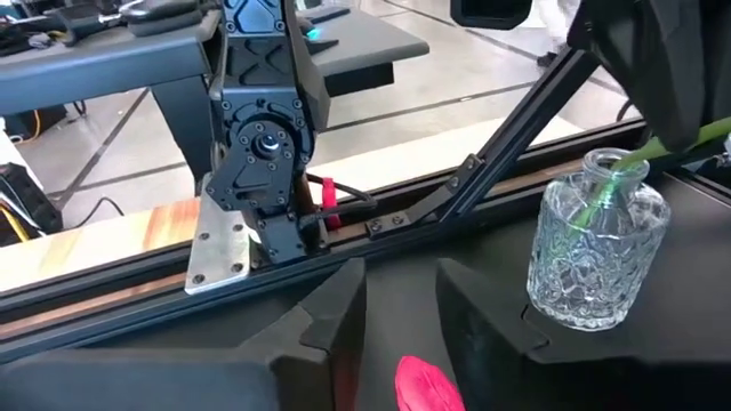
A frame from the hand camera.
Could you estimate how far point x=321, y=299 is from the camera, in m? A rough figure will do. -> 0.08
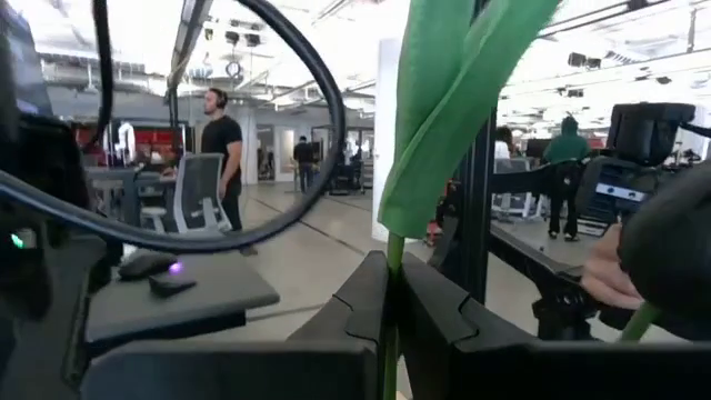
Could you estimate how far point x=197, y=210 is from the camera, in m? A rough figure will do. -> 2.77
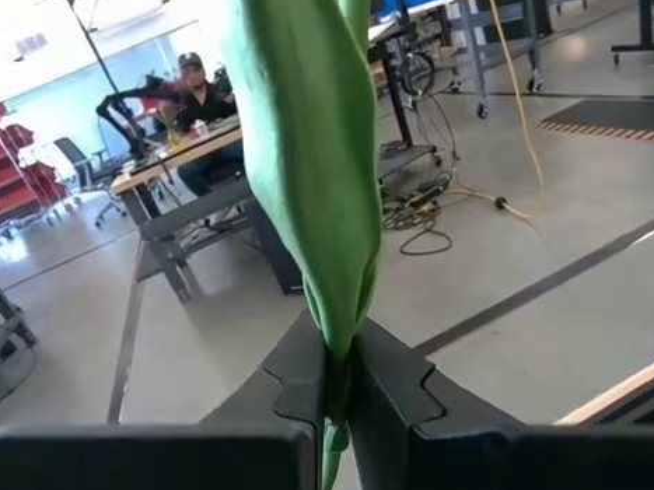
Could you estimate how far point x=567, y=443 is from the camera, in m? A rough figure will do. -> 0.04
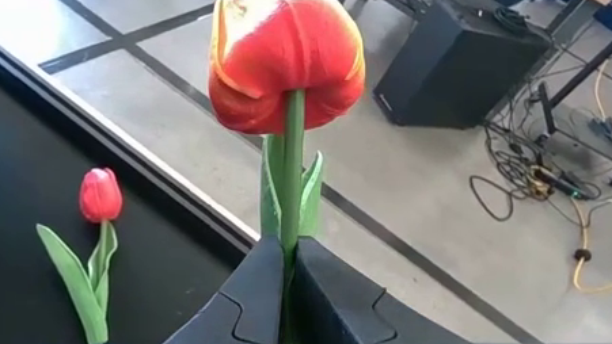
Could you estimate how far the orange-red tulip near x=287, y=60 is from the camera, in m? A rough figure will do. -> 0.09
